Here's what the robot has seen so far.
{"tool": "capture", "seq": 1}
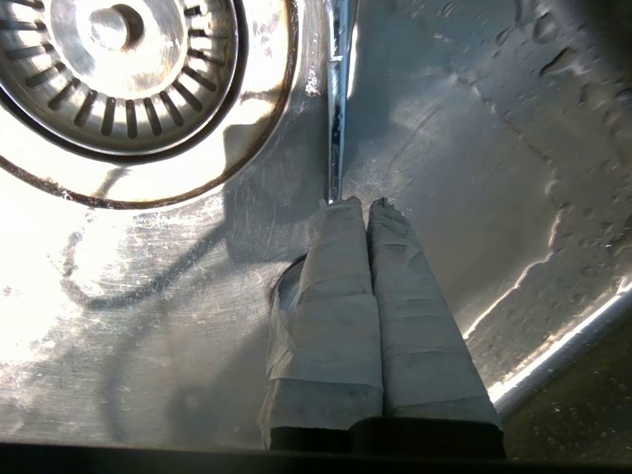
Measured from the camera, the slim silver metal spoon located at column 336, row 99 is one hundred fifty-four millimetres away.
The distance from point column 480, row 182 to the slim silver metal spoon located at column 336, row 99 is sixty-nine millimetres.
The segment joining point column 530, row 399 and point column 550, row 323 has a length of forty-two millimetres.
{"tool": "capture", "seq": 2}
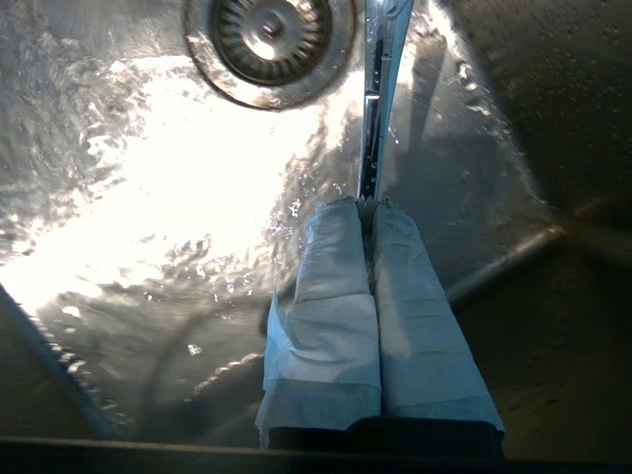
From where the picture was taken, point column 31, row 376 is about three hundred four millimetres away.
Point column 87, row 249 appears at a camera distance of three hundred twelve millimetres.
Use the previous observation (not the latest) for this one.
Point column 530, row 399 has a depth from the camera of two hundred sixteen millimetres.
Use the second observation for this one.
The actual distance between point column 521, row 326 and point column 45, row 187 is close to three hundred forty-two millimetres.
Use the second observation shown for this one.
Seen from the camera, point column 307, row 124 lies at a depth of three hundred six millimetres.
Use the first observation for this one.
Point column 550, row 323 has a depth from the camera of two hundred ten millimetres.
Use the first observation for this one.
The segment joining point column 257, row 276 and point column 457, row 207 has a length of eighty-nine millimetres.
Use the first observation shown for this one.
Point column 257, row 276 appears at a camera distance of one hundred eighty-one millimetres.
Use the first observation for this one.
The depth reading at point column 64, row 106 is one hundred fifty millimetres.
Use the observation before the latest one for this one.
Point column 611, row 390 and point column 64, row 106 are two hundred fifty-nine millimetres apart.
